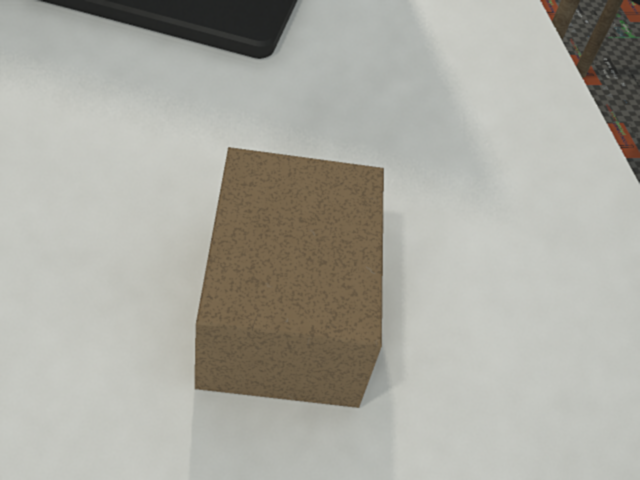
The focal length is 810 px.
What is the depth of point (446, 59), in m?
0.464
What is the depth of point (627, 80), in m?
1.797
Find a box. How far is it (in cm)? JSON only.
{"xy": [293, 280], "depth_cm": 29.3}
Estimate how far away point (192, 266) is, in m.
0.351
